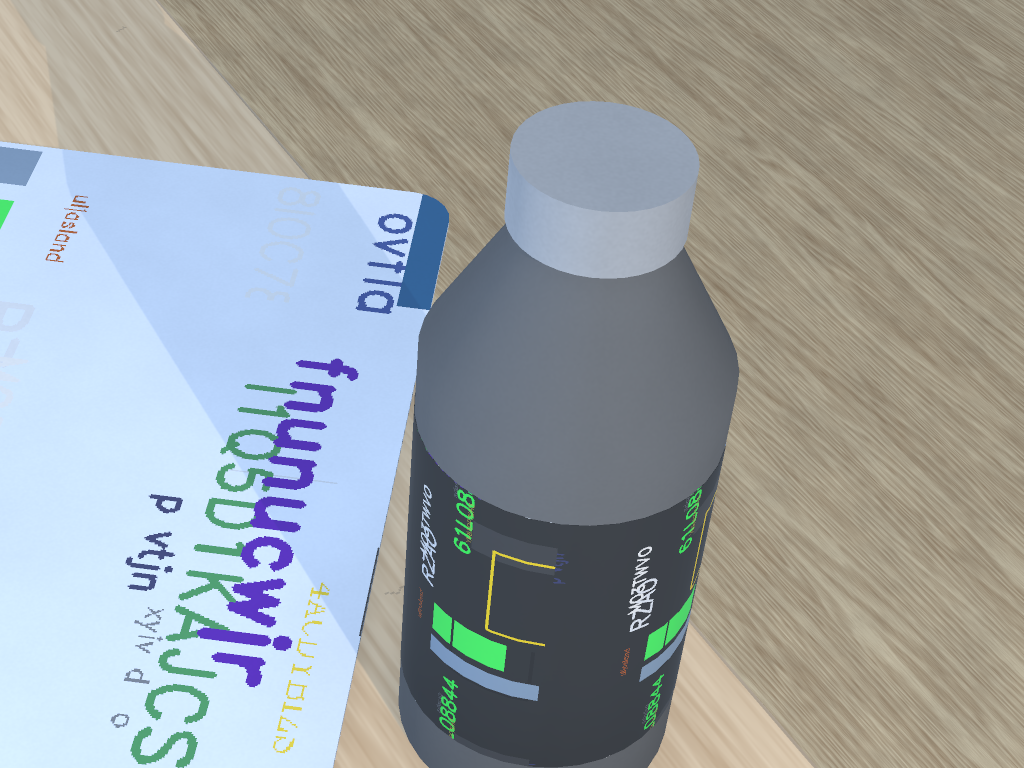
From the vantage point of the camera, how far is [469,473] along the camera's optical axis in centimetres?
31.3

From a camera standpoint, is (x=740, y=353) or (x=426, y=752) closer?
(x=426, y=752)

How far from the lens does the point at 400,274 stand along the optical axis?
0.48 m

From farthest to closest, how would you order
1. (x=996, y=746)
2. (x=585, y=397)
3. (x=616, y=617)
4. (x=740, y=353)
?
(x=740, y=353)
(x=996, y=746)
(x=616, y=617)
(x=585, y=397)

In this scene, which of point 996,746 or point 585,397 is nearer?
point 585,397

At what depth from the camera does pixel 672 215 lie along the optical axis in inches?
11.43

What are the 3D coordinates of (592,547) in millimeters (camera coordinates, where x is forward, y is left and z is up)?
(316, -14, -28)

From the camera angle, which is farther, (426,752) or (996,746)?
(996,746)

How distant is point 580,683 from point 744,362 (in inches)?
59.48

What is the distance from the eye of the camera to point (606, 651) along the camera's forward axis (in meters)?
0.34

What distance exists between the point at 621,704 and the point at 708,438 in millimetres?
64

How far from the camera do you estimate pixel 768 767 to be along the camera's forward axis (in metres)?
0.38

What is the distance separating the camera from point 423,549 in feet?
1.11

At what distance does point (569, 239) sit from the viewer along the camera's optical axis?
289mm

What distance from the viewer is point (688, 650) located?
15.77 inches

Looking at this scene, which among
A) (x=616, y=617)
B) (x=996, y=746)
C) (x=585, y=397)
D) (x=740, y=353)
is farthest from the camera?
(x=740, y=353)

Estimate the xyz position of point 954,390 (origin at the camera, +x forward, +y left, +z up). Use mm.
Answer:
(1827, -431, -6)

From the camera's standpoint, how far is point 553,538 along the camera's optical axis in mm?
315

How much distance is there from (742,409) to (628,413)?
1.50 meters

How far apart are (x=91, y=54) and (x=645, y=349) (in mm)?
305

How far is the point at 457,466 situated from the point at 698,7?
2084 mm

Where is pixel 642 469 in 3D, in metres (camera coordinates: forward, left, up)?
(0.306, -0.021, -0.014)

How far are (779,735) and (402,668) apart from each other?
0.08m
